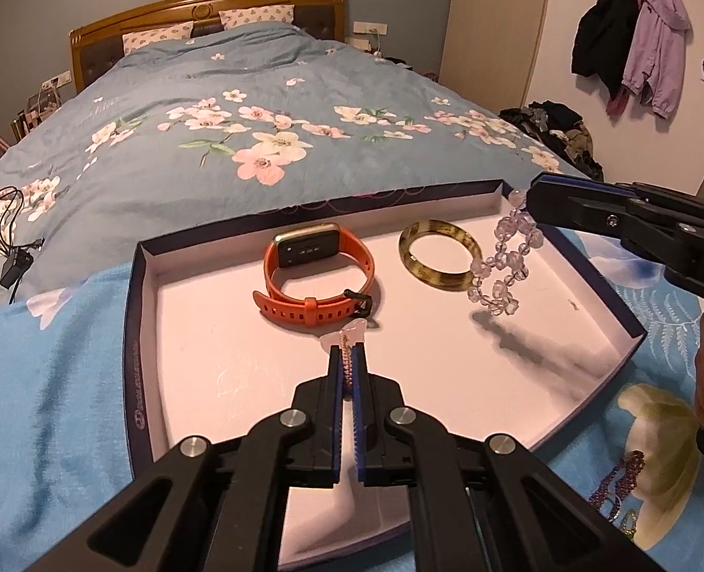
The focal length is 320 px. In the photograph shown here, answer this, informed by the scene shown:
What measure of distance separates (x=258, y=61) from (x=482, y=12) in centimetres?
158.3

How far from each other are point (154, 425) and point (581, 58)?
73.13 inches

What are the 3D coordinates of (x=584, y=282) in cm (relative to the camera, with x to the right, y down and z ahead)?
(18.1, 0.0, 20.2)

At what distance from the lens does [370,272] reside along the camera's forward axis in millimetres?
184

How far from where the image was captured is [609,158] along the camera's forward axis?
112.3 centimetres

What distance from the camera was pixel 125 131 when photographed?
1.491 feet

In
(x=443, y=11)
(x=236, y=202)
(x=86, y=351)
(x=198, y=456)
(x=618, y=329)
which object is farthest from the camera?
(x=443, y=11)

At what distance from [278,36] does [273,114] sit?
1146 millimetres

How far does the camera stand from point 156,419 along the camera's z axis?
124 mm

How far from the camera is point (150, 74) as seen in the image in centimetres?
92.6

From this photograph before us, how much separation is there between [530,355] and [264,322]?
0.162 meters

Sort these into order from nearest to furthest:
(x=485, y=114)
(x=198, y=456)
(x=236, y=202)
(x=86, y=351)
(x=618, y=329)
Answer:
(x=198, y=456) → (x=86, y=351) → (x=618, y=329) → (x=236, y=202) → (x=485, y=114)

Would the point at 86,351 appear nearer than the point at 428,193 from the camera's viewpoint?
Yes

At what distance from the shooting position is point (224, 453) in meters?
0.071

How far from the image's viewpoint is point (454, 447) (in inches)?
2.67

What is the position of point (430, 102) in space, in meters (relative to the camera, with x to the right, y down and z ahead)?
(0.234, -0.535, 0.814)

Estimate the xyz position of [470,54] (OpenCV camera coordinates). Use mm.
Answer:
(857, -1625, 1729)

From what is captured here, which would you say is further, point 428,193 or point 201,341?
point 428,193

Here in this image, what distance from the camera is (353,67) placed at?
104.9 cm

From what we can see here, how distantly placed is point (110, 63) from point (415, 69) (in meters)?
2.164

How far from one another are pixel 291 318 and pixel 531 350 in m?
0.147

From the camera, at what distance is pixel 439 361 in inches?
6.68

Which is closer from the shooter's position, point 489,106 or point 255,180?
point 255,180
